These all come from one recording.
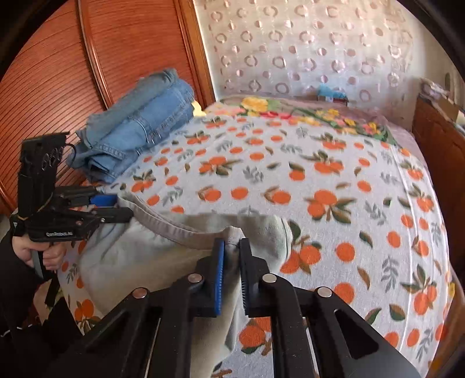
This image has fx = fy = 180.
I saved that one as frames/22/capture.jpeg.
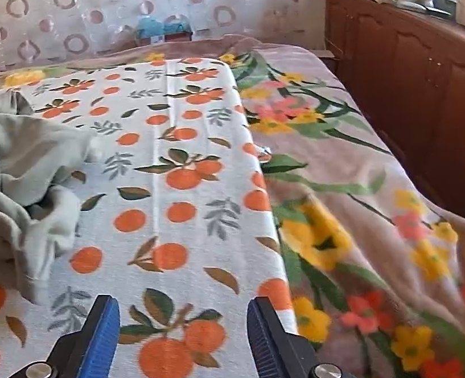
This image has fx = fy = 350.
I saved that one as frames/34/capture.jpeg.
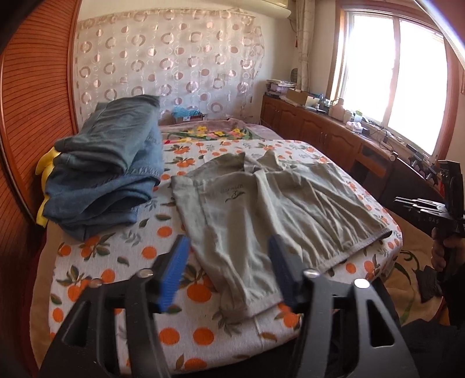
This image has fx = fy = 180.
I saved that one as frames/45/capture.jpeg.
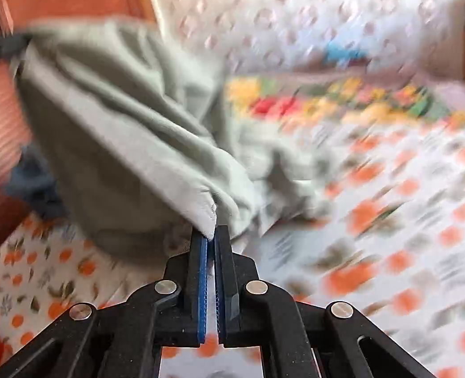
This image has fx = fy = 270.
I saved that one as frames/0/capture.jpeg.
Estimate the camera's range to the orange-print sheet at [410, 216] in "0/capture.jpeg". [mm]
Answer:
247mm.
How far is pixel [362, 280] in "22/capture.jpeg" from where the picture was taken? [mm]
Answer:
115mm.
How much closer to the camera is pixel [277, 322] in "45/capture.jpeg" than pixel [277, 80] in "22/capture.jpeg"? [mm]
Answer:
1453mm.
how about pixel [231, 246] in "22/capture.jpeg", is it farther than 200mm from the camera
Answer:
No.
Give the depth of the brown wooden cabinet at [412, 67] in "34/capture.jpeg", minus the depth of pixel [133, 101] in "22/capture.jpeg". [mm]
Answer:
1064mm.
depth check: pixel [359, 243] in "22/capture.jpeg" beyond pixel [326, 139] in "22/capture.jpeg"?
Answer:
No.
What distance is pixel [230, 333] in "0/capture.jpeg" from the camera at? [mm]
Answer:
68mm.
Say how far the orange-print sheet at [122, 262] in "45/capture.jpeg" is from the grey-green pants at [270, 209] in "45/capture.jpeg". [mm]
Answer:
228mm.
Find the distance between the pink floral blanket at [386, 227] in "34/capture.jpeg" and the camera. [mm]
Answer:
591mm.
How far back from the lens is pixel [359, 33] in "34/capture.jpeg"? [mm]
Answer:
1691mm.
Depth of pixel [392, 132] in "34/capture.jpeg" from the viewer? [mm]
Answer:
1561mm.
